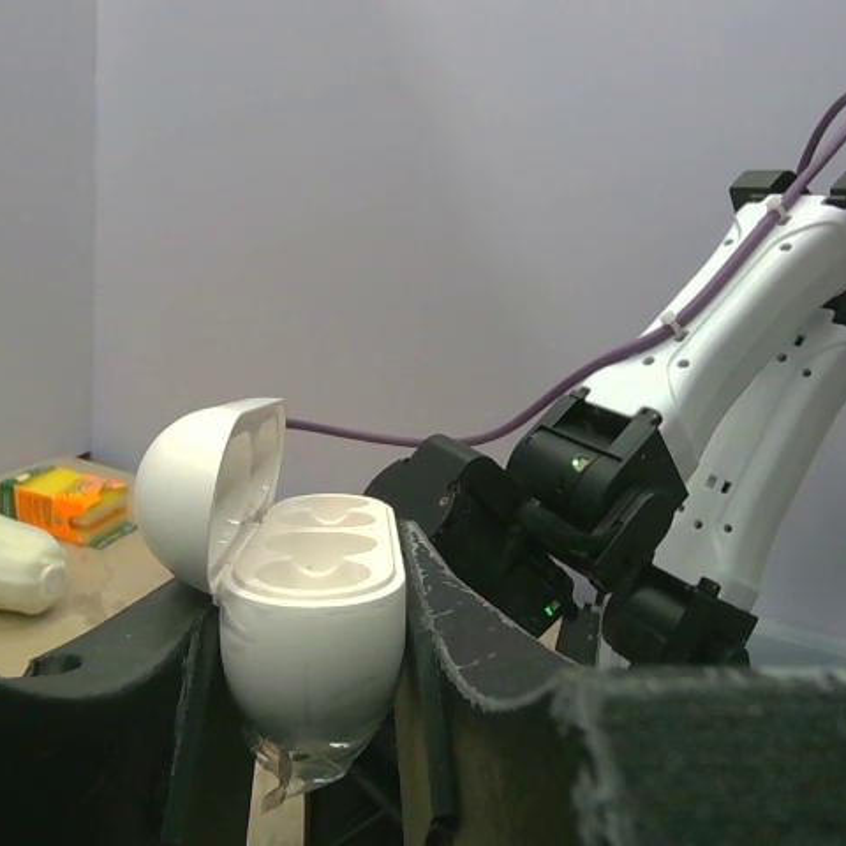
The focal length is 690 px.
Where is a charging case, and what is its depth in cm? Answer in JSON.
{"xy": [300, 571], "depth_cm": 10.3}
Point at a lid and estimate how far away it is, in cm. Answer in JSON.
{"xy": [207, 476], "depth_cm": 9.5}
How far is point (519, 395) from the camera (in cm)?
76.7
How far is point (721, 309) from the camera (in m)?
0.371
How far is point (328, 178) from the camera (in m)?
0.798
